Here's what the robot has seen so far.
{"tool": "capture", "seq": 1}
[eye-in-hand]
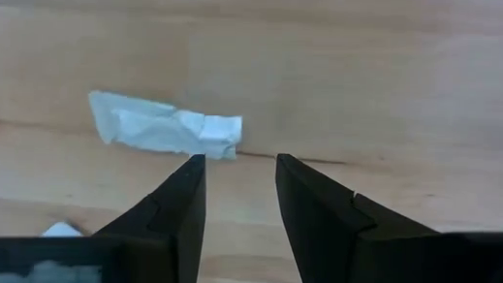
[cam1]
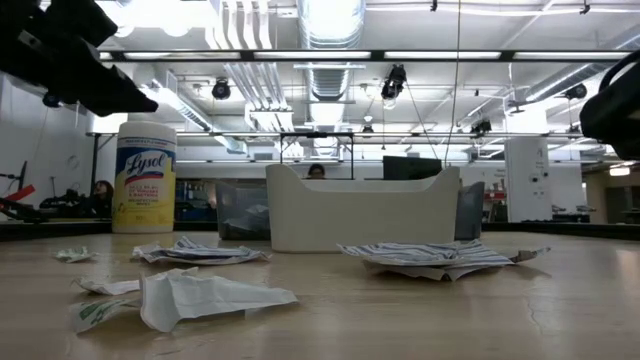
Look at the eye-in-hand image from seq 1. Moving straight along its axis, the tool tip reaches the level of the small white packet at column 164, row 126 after 1.5cm.
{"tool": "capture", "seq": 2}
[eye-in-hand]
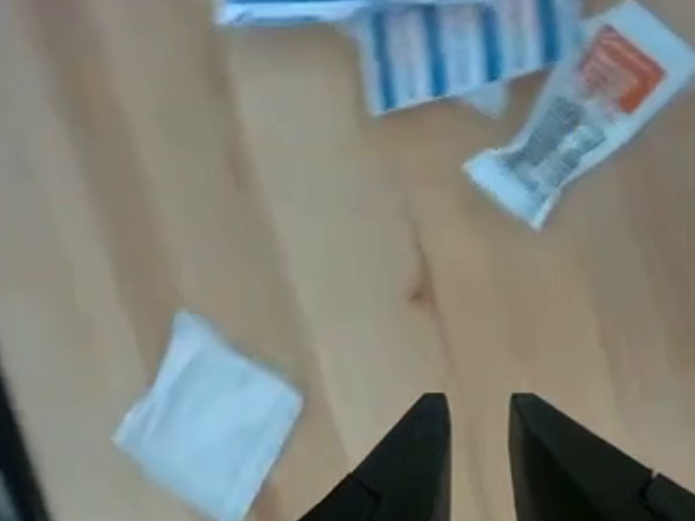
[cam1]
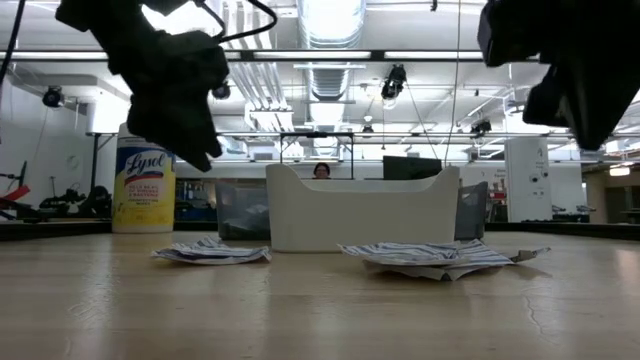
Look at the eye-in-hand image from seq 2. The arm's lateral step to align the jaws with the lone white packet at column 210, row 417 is 8.9cm to the left.
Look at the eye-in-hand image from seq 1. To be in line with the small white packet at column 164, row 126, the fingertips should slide 3.1cm to the left.
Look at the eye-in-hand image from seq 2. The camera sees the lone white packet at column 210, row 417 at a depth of 22.7cm.
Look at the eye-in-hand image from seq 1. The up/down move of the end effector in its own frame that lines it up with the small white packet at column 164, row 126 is 1.1cm up.
